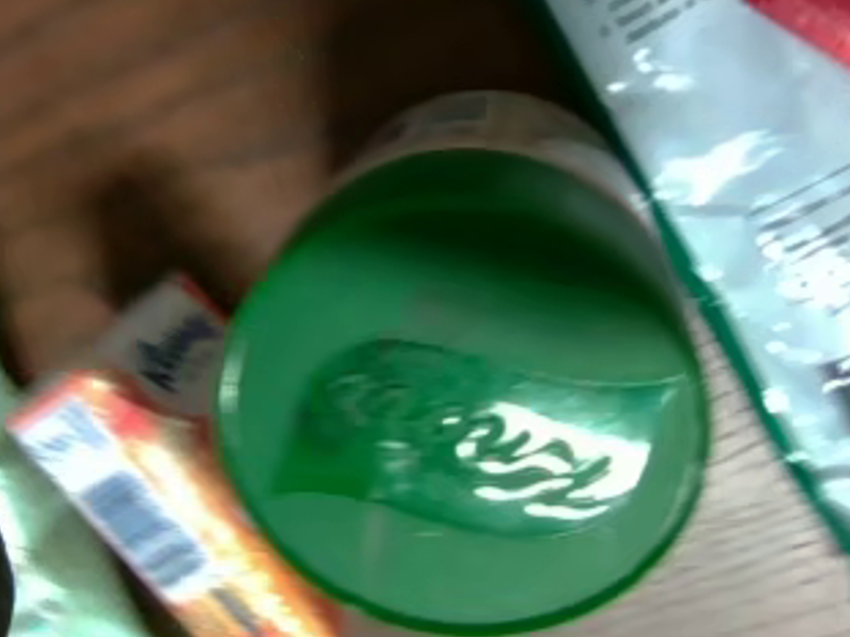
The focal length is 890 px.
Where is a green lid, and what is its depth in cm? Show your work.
Position in the image: (463, 422)
Edge pixels: (220, 392), (703, 392)
Size in the image = 703 − 220 = 483 px
Real size ≈ 6.2 cm
Distance from the camera = focal length × real size / size in the image = 890 × 6.2 / 483 = 11.4 cm
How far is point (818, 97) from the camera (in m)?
0.167
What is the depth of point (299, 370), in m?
0.113
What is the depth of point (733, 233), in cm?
17.8
